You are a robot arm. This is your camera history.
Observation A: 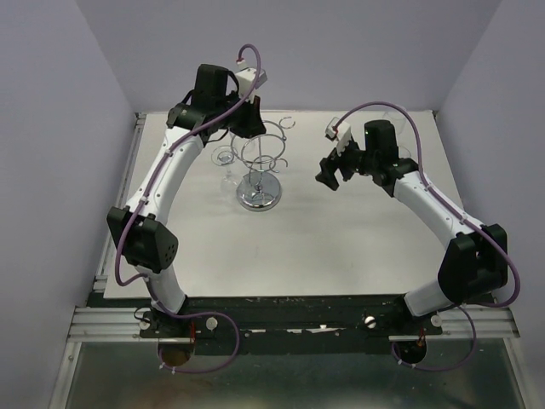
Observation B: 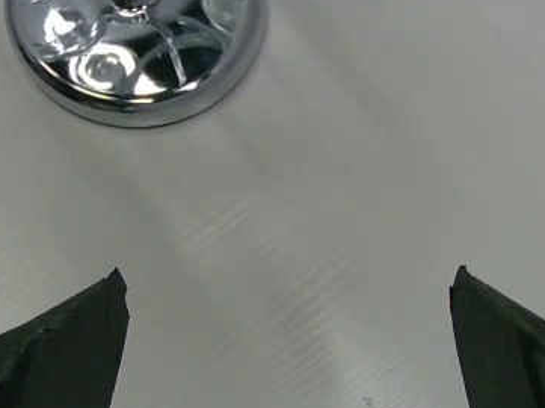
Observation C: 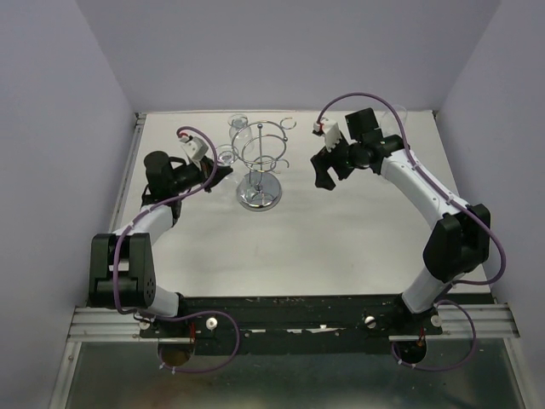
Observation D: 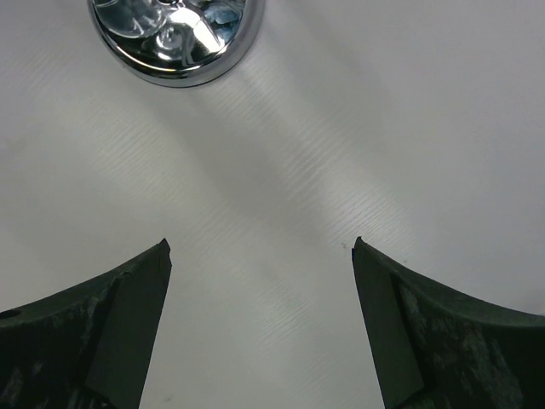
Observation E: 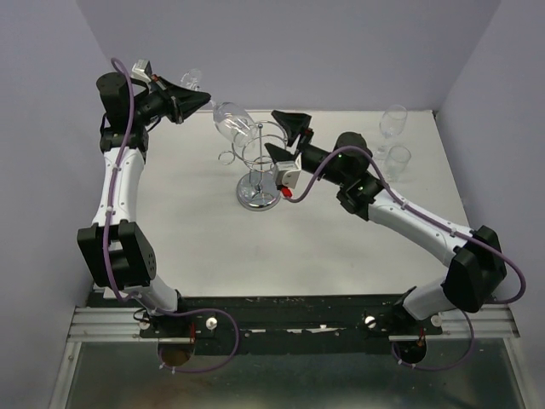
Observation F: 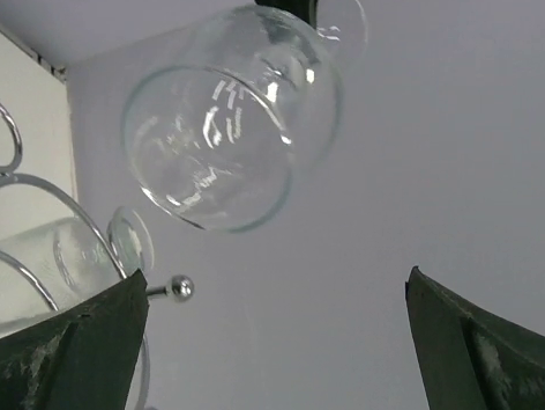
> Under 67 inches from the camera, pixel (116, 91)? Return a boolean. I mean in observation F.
true
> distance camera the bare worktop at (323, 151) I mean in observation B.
13.4 inches
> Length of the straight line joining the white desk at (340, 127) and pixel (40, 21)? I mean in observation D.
11.1 inches
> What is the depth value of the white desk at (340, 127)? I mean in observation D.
11.4 inches
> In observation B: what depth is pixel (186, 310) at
12.7 inches
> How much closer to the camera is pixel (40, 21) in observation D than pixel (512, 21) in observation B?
2.5 inches
